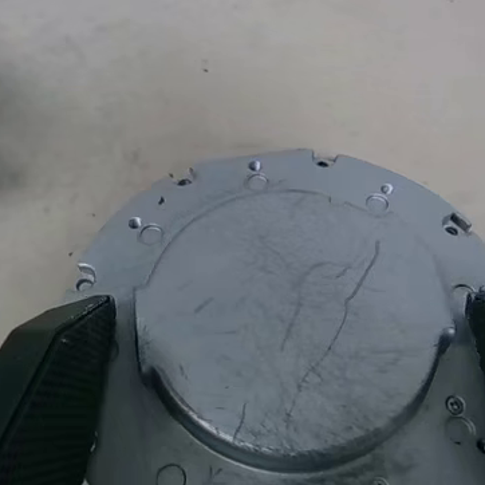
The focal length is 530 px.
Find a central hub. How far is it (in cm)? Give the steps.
Pixel: (295, 311)
Edge pixels: (191, 221), (397, 426)
Apparent size = sqrt((397 - 191)^2 + (426 - 221)^2) = 291 px
Physical size ≈ 5.4 cm
Depth = focal length * physical size / apparent size = 530 * 5.4 / 291 = 9.8 cm
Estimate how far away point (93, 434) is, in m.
0.087
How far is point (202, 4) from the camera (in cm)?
21.9
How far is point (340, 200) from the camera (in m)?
0.109
